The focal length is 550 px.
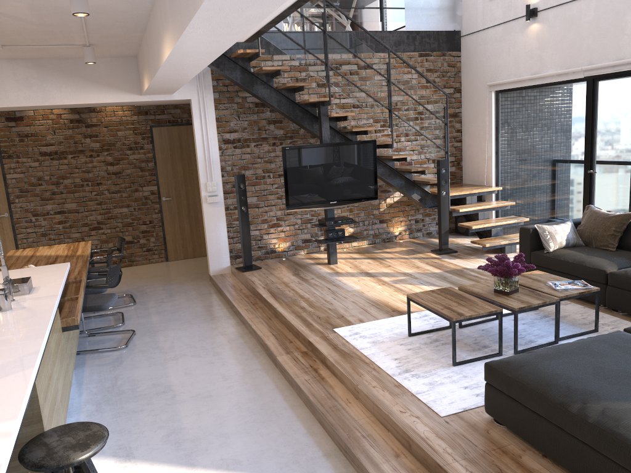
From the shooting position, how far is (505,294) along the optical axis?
4.10m

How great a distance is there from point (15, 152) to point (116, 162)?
1342mm

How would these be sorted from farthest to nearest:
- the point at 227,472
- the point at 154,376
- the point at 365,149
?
the point at 365,149 → the point at 154,376 → the point at 227,472

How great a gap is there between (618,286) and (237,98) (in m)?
4.80

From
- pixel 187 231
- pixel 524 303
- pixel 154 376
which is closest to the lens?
pixel 524 303

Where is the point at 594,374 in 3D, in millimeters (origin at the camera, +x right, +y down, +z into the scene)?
(1374, 640, 2693)

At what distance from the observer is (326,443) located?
3305 mm

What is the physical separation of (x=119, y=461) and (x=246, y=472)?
808 mm

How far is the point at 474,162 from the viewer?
801 cm

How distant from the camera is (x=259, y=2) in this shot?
7.92ft

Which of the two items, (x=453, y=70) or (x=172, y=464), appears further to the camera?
(x=453, y=70)

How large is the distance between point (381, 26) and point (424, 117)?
13.4ft

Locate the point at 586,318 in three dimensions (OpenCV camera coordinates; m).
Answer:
(2.22, 0.60, 4.47)

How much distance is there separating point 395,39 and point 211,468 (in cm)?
629

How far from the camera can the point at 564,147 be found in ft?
21.2

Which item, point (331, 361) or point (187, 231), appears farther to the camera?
point (187, 231)

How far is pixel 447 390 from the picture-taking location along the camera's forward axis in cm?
342

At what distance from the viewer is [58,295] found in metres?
3.62

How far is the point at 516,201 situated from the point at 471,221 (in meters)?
0.63

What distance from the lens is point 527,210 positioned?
23.6 feet

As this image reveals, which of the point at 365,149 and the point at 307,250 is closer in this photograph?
the point at 365,149

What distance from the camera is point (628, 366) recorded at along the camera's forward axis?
9.05 ft

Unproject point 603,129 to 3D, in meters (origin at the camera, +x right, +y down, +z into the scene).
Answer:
(3.14, -1.26, 5.96)
